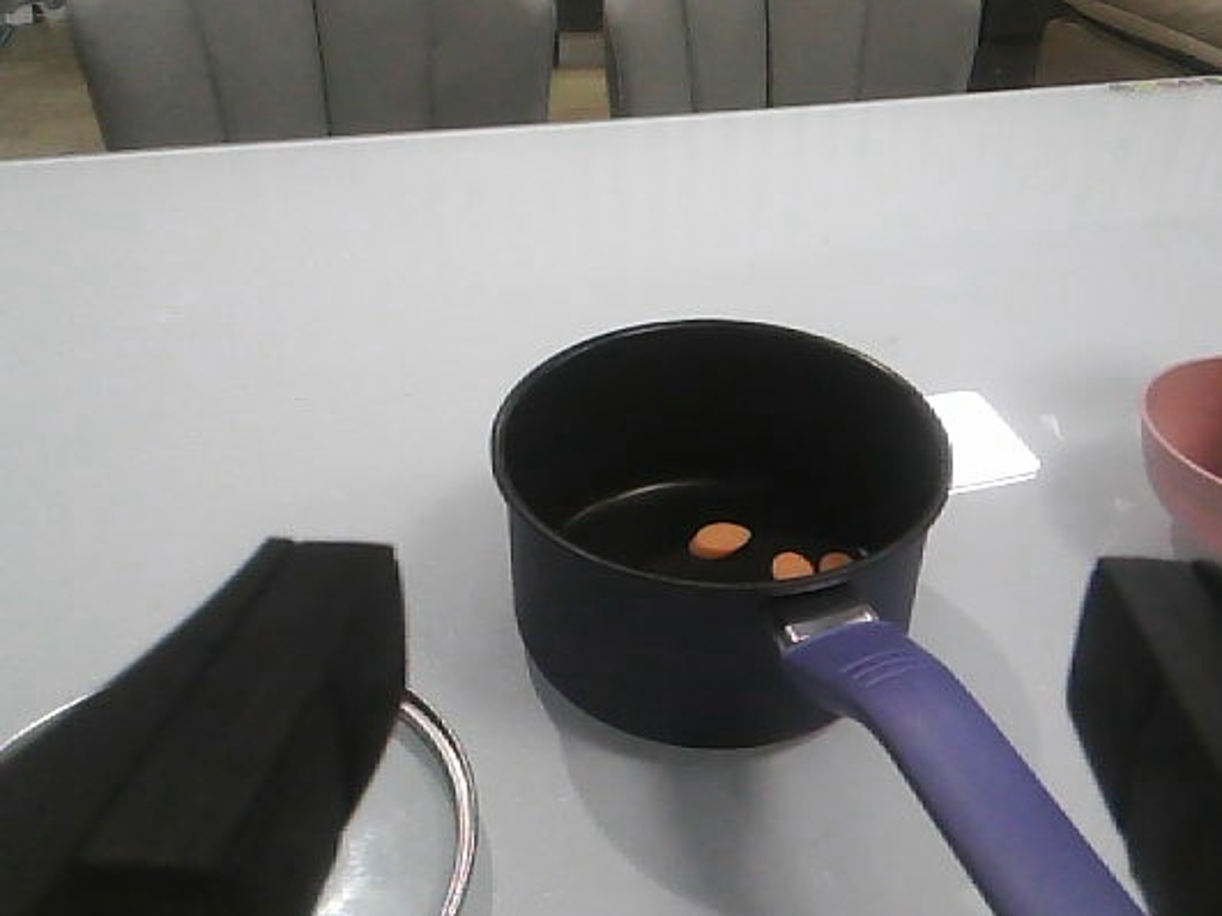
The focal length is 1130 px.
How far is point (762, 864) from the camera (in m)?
0.37
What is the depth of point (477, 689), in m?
0.42
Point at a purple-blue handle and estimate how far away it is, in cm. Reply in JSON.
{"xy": [1041, 875], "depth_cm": 26.2}
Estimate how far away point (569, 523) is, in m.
0.49
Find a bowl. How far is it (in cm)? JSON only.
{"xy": [1220, 413], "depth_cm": 54.4}
